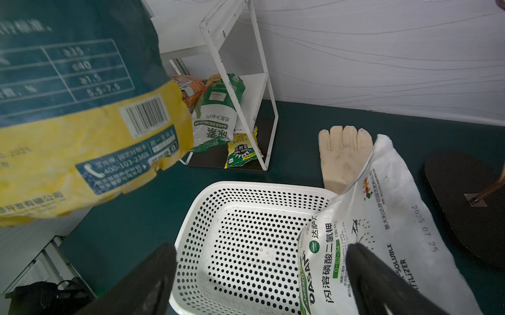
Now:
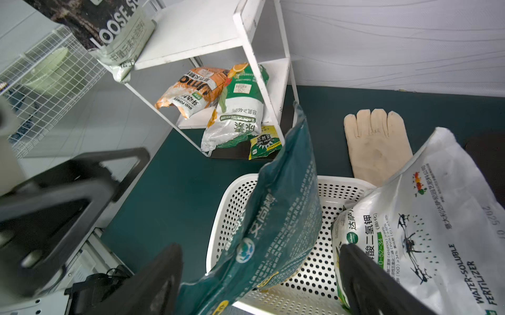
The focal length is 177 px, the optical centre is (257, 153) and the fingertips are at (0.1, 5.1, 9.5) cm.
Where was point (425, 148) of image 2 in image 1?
[372, 155]
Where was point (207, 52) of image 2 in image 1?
[178, 56]
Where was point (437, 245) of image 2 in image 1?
[379, 246]
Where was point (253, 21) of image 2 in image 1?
[222, 32]
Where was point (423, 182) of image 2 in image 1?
[370, 186]
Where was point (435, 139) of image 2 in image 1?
[379, 146]
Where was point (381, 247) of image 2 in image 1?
[338, 254]
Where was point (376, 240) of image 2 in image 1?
[334, 248]
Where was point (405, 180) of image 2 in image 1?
[358, 186]
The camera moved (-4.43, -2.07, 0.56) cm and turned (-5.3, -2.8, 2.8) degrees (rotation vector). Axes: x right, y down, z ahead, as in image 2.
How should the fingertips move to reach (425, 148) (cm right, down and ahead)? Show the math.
Match in image 1: (372, 155)
Lens distortion: small
Corrected for the turn = (372, 155) rotated by (5.3, 2.8, -2.8) degrees = (385, 132)
Shift in x = 385 - 425 = -40 px
Pixels from centre = 385 - 257 = 128 px
Depth = (focal length * move right - pixels from centre * move ahead) / shift = (177 * (-4.43) - 128 * 0.56) / (-40) = (-784.11 - 71.68) / (-40) = -855.79 / (-40) = 21.4 cm
Right of the camera = (x - centre x) * depth / focal length = (425 - 257) * 21.4 / 177 = 20.3 cm
Down from the camera = (y - centre y) * depth / focal length = (148 - 153) * 21.4 / 177 = -0.6 cm
Offset = (right, down, depth) - fingertips = (20.3, -0.6, 21.4) - (0.1, 5.1, 9.5) = (20.2, -5.7, 11.9) cm
Would the fingertips close on that exact spot? no
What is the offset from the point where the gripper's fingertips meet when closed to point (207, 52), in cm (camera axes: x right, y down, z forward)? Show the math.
Match in image 1: (178, 56)
Lens distortion: small
Corrected for the turn = (178, 56) rotated by (5.3, 2.8, -2.8) degrees = (179, 40)
Shift in x = 179 - 207 = -28 px
Pixels from centre = 179 - 257 = -78 px
Depth = (focal length * move right - pixels from centre * move ahead) / shift = (177 * (-4.43) - (-78) * 0.56) / (-28) = (-784.11 - (-43.68)) / (-28) = -740.43 / (-28) = 26.4 cm
Right of the camera ~ -7.5 cm
Down from the camera ~ -14.2 cm
Offset = (right, down, depth) - fingertips = (-7.5, -14.2, 26.4) - (0.1, 5.1, 9.5) = (-7.6, -19.3, 16.9) cm
Would the fingertips close on that exact spot? no
